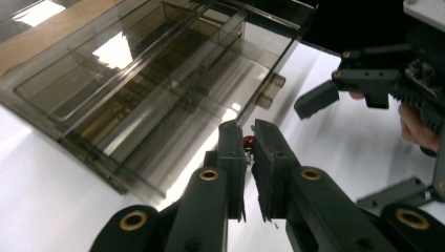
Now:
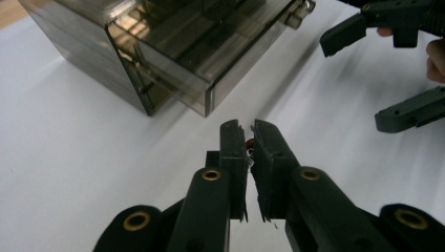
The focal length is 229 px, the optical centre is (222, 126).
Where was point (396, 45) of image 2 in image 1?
[369, 106]
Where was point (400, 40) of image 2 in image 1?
[372, 102]
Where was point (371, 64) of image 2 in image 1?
[347, 116]
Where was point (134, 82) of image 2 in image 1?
[101, 172]
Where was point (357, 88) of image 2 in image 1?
[336, 144]
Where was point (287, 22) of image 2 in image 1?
[257, 102]
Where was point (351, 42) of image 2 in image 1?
[325, 105]
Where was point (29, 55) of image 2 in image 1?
out of view
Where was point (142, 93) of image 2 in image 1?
[111, 178]
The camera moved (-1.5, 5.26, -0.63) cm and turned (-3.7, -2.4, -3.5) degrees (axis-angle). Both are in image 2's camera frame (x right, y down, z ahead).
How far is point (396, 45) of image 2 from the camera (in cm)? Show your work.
Match in image 1: (369, 106)
Lens distortion: small
Without the rotation = (369, 106) rotated by (3.7, 2.4, 3.5) degrees = (385, 100)
Disparity in y = 100 - 45 = 55 px
Pixels from centre = 100 - 126 = -26 px
Depth = (focal length × move down - pixels from centre × move ahead) / disparity = (229 × 5.26 - (-26) × (-0.63)) / 55 = (1204.54 - 16.38) / 55 = 1188.16 / 55 = 21.6 cm
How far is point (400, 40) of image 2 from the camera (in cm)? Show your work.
Match in image 1: (372, 102)
Lens distortion: small
Without the rotation = (372, 102) rotated by (3.7, 2.4, 3.5) degrees = (389, 96)
Disparity in y = 96 - 40 = 56 px
Pixels from centre = 96 - 126 = -30 px
Depth = (focal length × move down - pixels from centre × move ahead) / disparity = (229 × 5.26 - (-30) × (-0.63)) / 56 = (1204.54 - 18.9) / 56 = 1185.64 / 56 = 21.2 cm
